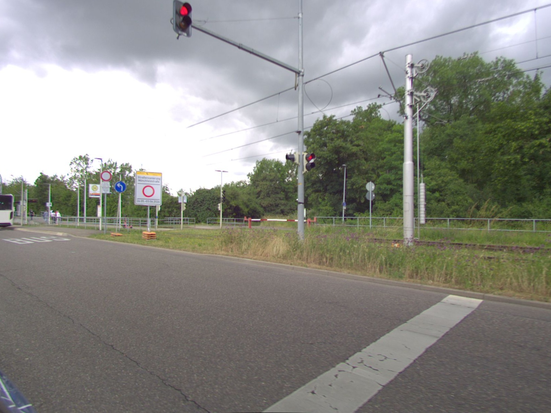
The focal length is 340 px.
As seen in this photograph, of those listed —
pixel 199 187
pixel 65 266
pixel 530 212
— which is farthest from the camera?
pixel 199 187

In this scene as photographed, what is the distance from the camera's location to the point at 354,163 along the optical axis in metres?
32.0

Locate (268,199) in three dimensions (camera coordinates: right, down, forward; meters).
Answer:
(-1.31, -1.26, 61.96)

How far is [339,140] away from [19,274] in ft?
88.2

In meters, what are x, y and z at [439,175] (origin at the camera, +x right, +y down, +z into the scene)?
(14.00, -2.60, 29.57)

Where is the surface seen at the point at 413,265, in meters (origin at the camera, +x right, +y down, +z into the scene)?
(2.99, 1.25, 7.51)

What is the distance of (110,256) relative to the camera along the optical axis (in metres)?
10.9

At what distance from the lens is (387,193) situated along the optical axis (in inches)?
1215

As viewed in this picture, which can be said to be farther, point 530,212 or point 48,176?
point 48,176

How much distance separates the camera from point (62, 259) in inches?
401

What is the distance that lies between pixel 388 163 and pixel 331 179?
18.9 feet

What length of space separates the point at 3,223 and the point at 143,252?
22392 millimetres

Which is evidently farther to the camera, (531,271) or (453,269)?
(453,269)

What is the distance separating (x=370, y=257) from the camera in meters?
8.03

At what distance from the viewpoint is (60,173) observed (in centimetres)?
7574

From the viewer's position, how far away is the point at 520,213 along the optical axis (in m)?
23.2

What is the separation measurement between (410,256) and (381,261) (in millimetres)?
645

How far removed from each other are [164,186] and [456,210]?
20624 millimetres

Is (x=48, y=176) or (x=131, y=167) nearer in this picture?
(x=131, y=167)

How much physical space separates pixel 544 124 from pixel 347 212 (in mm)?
16304

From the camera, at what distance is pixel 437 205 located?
26.1 metres

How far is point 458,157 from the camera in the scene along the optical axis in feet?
107

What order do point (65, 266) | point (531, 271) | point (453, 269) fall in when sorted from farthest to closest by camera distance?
point (65, 266) > point (453, 269) > point (531, 271)
